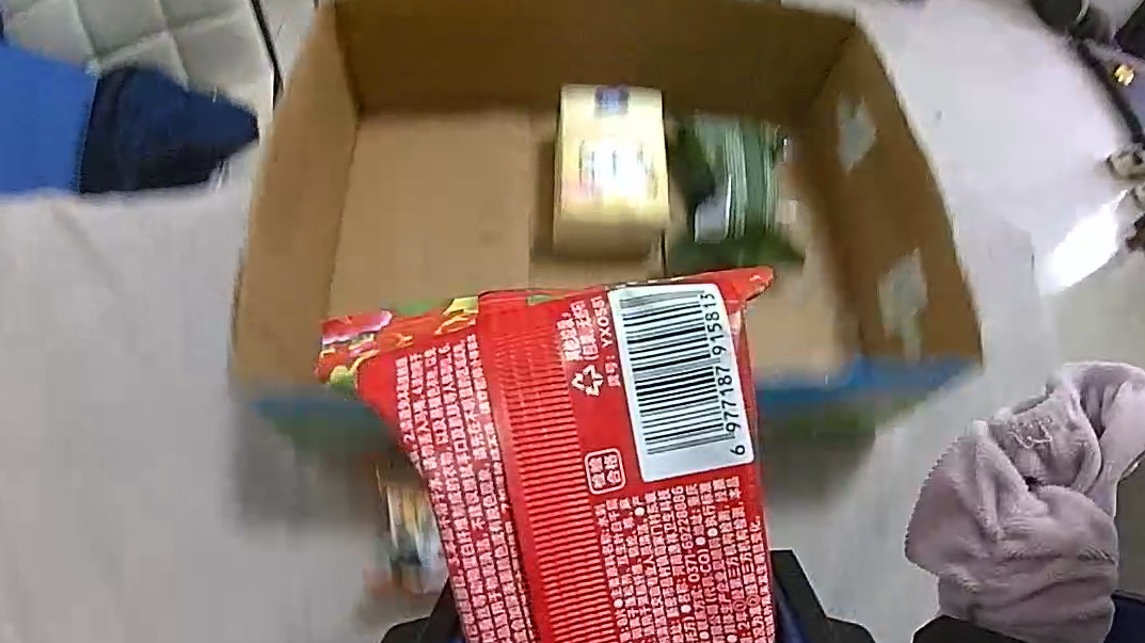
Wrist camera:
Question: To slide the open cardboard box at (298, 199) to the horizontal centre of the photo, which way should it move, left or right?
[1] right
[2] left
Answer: 1

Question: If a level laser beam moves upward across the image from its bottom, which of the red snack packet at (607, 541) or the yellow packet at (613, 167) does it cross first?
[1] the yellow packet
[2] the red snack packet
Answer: 2

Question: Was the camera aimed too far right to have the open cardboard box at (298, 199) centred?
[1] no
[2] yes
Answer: 2

